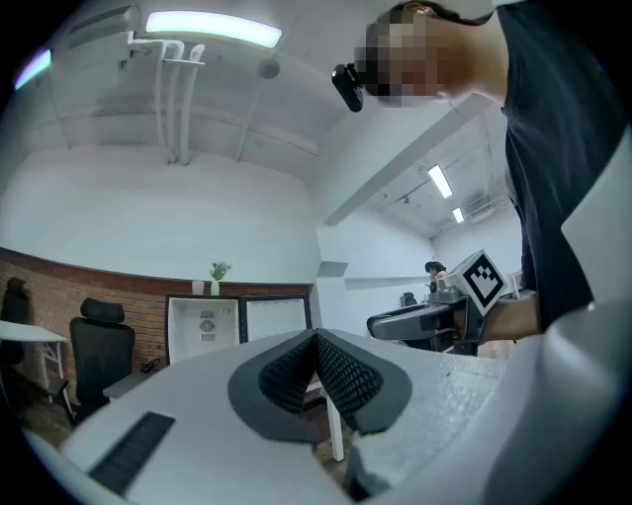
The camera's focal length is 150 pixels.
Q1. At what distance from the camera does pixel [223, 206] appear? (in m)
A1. 1.46 m

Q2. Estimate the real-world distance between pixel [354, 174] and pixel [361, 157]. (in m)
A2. 0.20 m

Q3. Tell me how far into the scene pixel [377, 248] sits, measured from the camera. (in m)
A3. 2.46 m

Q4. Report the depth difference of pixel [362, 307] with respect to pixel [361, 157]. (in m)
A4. 0.60 m

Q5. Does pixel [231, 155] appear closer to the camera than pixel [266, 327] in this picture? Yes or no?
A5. no

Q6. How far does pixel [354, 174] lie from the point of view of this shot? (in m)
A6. 1.48 m

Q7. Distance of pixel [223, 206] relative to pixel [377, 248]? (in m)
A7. 2.35 m

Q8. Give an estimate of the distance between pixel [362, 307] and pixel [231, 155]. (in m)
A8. 2.87 m

